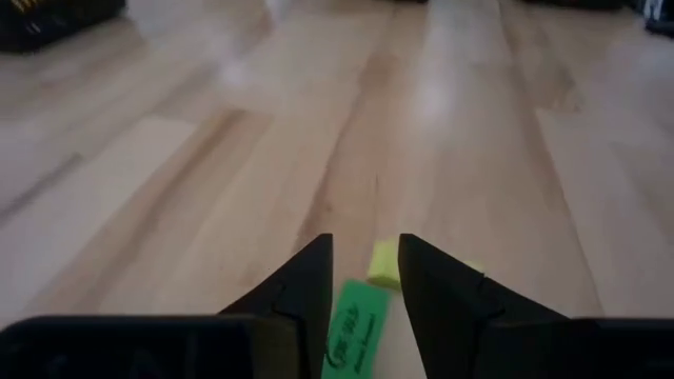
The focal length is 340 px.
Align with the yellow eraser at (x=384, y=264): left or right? Right
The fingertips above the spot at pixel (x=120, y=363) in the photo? Yes
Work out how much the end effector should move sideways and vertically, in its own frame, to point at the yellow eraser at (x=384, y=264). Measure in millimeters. Right by 10 mm, then down by 27 mm
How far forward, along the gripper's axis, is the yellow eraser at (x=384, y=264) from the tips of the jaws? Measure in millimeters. About 37 mm
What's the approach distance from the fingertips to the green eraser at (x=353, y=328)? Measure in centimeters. About 0.9 cm
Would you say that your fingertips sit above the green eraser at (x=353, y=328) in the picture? Yes
